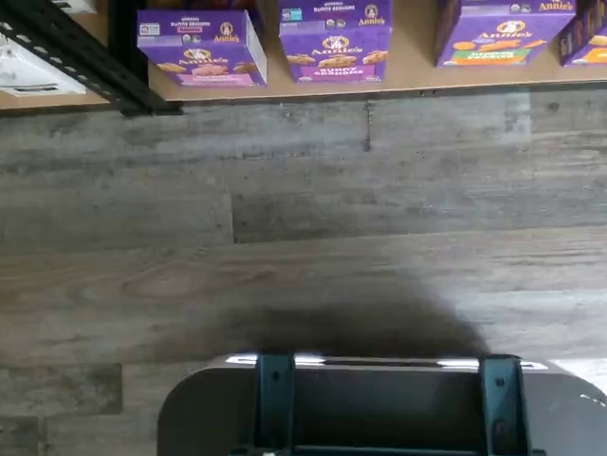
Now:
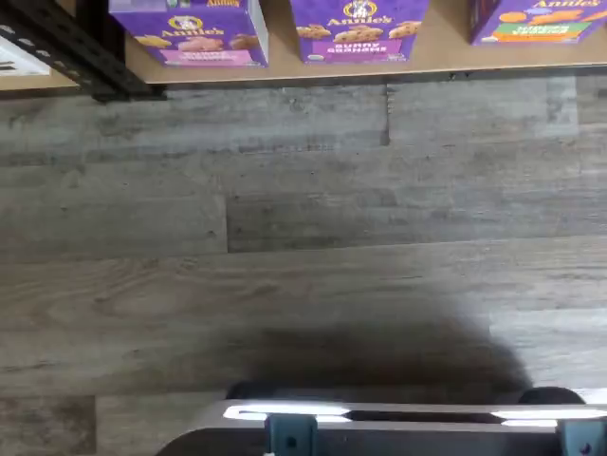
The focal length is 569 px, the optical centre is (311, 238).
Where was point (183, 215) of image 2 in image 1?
[196, 211]
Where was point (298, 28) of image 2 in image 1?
[288, 56]
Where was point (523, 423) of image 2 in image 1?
[458, 367]
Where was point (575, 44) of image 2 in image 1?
[524, 65]
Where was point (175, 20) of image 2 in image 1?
[189, 52]
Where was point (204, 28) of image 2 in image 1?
[212, 57]
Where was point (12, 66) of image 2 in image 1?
[56, 87]
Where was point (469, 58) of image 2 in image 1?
[435, 78]
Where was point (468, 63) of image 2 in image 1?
[433, 82]
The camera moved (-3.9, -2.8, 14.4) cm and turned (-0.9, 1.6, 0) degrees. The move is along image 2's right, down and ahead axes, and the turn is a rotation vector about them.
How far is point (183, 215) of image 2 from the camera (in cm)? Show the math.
Match in image 1: (196, 211)
Lens distortion: small
With the camera's turn undone = (196, 211) rotated by (0.9, -1.6, 0) degrees = (179, 202)
Parallax in y = 202 − 215 = -13 px
Pixels from centre = 202 − 238 = -36 px
Depth = (focal length × move down − pixels from centre × move ahead) ÷ parallax = (569 × (-2.8) − (-36) × 14.4) ÷ (-13) = (-1593.2 − (-518.4)) ÷ (-13) = -1074.8 ÷ (-13) = 82.7 cm
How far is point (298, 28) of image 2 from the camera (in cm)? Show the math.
Match in image 1: (288, 56)
Lens distortion: small
With the camera's turn undone = (288, 56) rotated by (0.9, -1.6, 0) degrees = (272, 46)
Parallax in x = 272 − 298 = -26 px
Pixels from centre = 272 − 311 = -39 px
Depth = (focal length × move right − pixels from centre × move ahead) ÷ parallax = (569 × (-3.9) − (-39) × 14.4) ÷ (-26) = (-2219.1 − (-561.6)) ÷ (-26) = -1657.5 ÷ (-26) = 63.8 cm
